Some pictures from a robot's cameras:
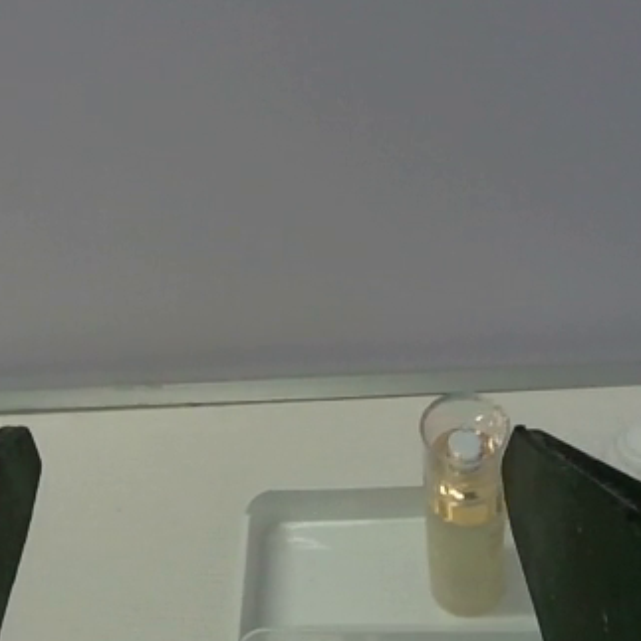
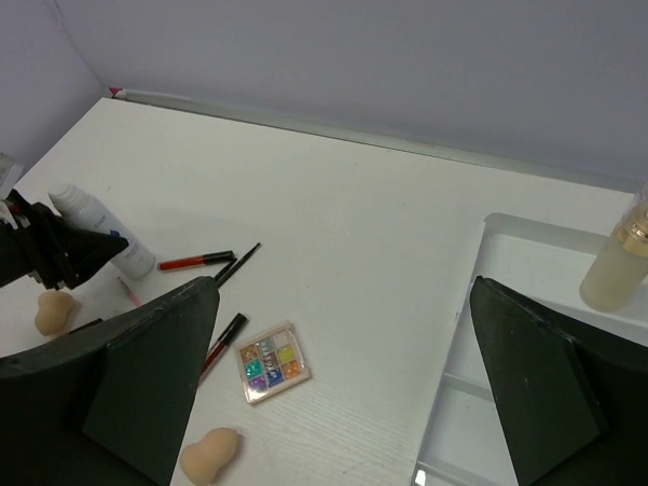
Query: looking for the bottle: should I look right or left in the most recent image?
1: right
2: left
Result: 2
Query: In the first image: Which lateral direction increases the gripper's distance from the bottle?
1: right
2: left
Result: 2
